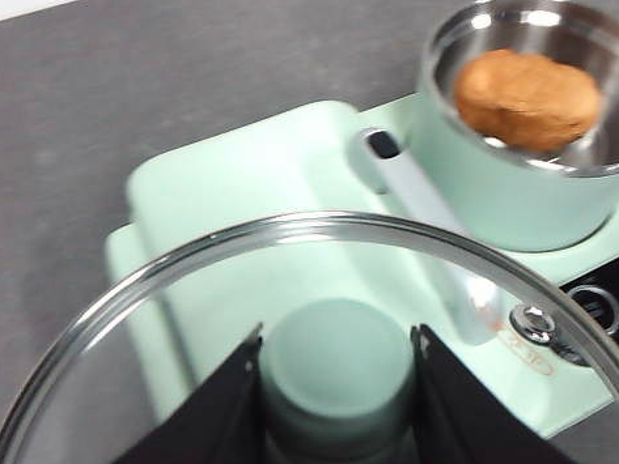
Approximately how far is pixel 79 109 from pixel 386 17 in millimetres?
316

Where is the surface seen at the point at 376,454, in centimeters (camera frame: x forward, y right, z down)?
(10.6, 1.2, 3.9)

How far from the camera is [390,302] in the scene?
20.9 centimetres

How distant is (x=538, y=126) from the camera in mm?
371

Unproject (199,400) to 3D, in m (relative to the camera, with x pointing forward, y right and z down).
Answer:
(0.094, -0.017, 0.026)

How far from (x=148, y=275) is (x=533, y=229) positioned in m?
0.27

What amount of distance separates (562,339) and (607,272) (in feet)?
0.77

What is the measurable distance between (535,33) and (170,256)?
1.113ft

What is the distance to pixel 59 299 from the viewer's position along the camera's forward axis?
0.43m

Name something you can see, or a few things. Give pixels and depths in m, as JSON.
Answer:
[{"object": "lid", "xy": [342, 365], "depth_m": 0.107}, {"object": "steamer", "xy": [505, 191], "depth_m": 0.343}]

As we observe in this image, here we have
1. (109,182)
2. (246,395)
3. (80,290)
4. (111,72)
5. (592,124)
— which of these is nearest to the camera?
(246,395)

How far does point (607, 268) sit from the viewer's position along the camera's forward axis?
1.245 feet

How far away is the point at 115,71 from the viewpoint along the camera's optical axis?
0.56m

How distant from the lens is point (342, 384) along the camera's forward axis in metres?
0.10

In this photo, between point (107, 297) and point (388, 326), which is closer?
point (388, 326)

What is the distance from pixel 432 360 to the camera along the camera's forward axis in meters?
0.10

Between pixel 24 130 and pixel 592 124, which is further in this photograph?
pixel 24 130

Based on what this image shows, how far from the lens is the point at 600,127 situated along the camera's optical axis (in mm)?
405
